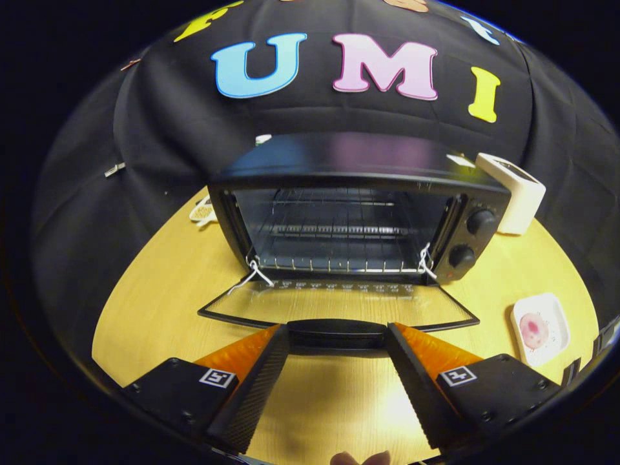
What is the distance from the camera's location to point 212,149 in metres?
0.675

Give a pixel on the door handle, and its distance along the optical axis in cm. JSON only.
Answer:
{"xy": [338, 334], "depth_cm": 13.5}

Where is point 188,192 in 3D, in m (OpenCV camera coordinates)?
(-0.521, -0.197, 0.778)

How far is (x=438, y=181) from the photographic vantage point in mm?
170

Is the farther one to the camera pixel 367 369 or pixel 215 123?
pixel 215 123

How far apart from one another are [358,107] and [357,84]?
100 millimetres

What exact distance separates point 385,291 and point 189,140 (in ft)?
2.756

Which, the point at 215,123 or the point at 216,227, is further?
the point at 215,123

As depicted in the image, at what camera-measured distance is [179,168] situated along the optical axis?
70.4cm

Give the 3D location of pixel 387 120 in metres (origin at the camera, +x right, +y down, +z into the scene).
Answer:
(0.243, -0.443, 0.590)

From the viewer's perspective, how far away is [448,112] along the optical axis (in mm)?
523

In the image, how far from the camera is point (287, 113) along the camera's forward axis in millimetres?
598

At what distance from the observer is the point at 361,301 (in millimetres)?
282

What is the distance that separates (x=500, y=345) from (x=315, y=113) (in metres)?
0.814

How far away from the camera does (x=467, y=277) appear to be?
0.930 feet

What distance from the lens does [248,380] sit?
0.071 m

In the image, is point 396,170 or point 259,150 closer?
point 396,170

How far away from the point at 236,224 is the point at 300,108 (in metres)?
0.563
